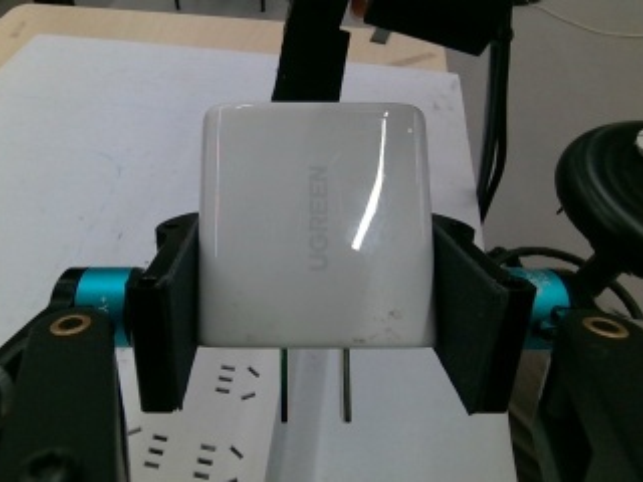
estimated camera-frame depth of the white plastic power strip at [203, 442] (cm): 21.8
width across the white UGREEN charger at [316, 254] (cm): 4.7
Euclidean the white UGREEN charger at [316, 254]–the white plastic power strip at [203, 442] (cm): 16.7
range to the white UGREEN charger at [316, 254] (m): 0.091
